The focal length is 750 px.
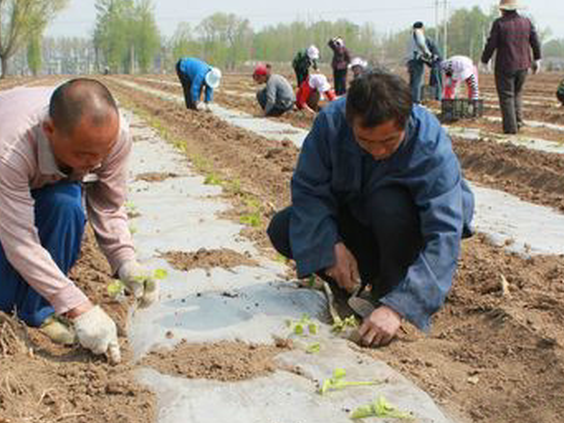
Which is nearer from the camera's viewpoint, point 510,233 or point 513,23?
point 510,233

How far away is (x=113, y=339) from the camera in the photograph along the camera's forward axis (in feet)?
8.68

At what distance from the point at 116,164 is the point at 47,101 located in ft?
1.09

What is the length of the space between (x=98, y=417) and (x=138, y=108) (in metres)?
14.8

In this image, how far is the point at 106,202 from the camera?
9.73ft

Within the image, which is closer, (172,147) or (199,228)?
(199,228)

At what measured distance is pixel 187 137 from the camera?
10362mm

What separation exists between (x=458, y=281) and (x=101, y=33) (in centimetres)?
8216

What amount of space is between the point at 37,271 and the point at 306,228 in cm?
103

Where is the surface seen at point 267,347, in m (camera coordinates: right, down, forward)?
(-0.05, 0.51, 2.82)

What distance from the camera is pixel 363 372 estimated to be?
2613 millimetres

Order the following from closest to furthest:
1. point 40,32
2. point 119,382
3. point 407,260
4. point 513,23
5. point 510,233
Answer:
point 119,382, point 407,260, point 510,233, point 513,23, point 40,32

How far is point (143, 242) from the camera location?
14.7ft

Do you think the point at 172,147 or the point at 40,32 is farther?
the point at 40,32

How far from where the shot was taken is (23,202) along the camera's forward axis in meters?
2.55

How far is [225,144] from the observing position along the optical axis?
29.8ft

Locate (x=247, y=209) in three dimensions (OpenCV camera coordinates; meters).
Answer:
(-0.24, -0.02, 5.29)

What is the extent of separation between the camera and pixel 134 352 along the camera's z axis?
2808 millimetres

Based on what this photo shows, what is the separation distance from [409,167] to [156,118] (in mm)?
11268

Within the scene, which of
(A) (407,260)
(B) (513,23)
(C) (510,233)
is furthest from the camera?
(B) (513,23)

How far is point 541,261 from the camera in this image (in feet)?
12.5

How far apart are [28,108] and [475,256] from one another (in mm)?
2413

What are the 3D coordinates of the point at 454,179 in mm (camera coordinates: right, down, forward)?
(664, -124, 2885)
